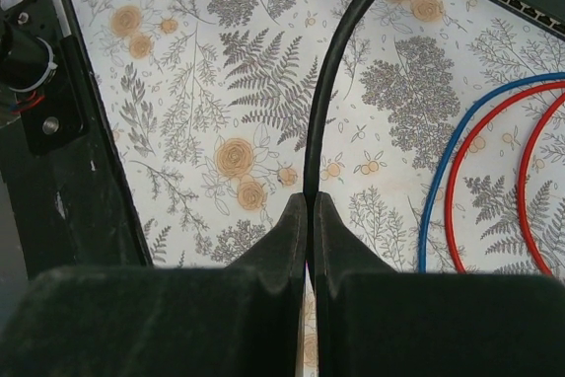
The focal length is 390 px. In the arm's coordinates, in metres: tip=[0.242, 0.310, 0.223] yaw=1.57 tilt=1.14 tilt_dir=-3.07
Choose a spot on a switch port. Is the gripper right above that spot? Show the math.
Switch port: at (541, 18)
Where the gripper would land: (352, 232)
Offset right in the image ≈ 0.176 m
Offset up in the image ≈ 0.184 m
Image right, in the arm's axes = (cos(yaw), sin(yaw)) = (cos(1.57), sin(1.57)) = (0.001, 1.000)
Image up, in the arm's axes = (-sin(yaw), cos(yaw)) = (-1.000, 0.001)
Move = offset right × image right + offset up × image up = 0.176 × (0.001, 1.000) + 0.184 × (-1.000, 0.001) = (-0.184, 0.176) m
Goal = tip + move = (0.242, 0.310) + (-0.184, 0.176) = (0.058, 0.486) m
Distance to move = √((-0.184)² + 0.176²) = 0.255 m
Lined up (within 0.02 m)? 0.255 ≥ 0.02, so no
